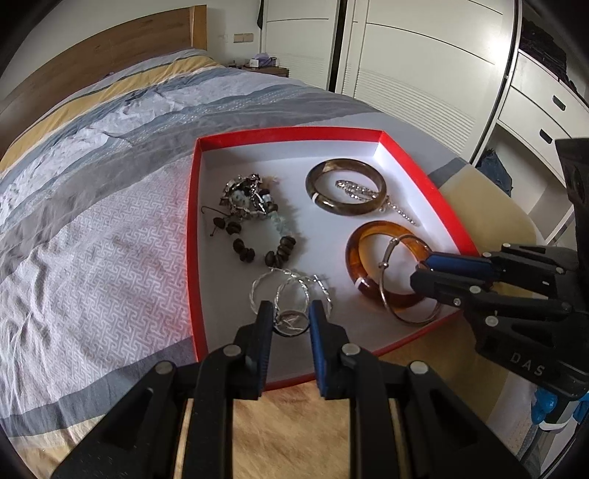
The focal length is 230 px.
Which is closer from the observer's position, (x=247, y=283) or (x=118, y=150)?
(x=247, y=283)

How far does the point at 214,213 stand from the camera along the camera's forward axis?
17.3 centimetres

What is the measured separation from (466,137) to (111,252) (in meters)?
1.177

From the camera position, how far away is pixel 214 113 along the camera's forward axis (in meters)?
0.331

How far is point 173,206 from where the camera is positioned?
18.0 cm

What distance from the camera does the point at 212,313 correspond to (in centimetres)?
12.9

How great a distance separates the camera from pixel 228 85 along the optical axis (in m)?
0.510

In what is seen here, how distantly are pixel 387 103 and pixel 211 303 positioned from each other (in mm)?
1244

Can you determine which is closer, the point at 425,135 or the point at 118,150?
the point at 118,150

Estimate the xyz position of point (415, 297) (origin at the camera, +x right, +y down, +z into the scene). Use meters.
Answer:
(0.087, 0.035, 0.140)

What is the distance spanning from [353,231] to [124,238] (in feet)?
0.627

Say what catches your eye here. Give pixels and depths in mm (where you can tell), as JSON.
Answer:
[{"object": "bed", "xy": [110, 221], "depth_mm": 166}, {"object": "thin silver bangle", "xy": [409, 291]}, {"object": "small dark ring", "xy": [291, 326]}, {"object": "silver hoops", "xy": [287, 291]}, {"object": "amber bangle", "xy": [372, 258]}, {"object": "red box", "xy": [295, 135], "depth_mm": 208}]

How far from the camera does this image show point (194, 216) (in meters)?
0.141

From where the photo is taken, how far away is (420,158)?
0.274 meters

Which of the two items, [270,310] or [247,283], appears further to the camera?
[247,283]

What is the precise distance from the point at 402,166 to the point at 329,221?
0.111 meters

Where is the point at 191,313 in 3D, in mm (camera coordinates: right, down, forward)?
(-48, 32, 98)

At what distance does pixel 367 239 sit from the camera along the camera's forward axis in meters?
0.169
